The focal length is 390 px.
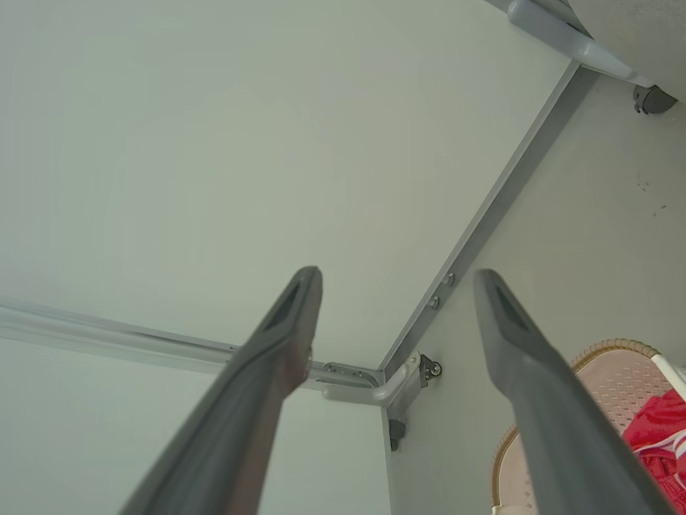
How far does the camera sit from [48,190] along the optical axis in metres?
0.79

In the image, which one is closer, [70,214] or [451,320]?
[70,214]

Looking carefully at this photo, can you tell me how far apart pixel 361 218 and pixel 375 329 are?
349mm

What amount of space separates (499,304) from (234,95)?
0.71 metres

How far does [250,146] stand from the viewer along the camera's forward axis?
2.446 ft

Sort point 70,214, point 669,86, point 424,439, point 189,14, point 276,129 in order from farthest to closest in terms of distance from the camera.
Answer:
point 424,439, point 70,214, point 276,129, point 189,14, point 669,86

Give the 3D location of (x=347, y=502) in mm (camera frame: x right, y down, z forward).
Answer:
(11, 518, 820)

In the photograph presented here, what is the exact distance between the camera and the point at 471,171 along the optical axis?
77.2 centimetres

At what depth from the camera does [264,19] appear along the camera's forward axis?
2.038 feet

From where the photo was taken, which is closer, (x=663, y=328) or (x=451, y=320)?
(x=663, y=328)

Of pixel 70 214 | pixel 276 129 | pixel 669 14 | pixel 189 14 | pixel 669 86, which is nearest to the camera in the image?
pixel 669 14

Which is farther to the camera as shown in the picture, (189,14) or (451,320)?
(451,320)

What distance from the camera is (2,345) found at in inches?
32.99

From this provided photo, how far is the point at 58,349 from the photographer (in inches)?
34.44

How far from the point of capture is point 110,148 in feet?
2.44

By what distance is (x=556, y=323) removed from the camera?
2.053 ft

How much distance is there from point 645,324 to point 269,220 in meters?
0.69

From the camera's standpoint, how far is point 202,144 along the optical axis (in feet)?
2.44

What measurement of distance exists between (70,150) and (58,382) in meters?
0.46

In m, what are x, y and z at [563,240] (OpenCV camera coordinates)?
(0.400, -0.030, 0.656)

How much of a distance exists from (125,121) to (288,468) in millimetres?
754

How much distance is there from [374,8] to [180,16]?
310 mm

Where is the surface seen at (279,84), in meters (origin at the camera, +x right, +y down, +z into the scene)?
(-0.112, -0.304, 0.680)
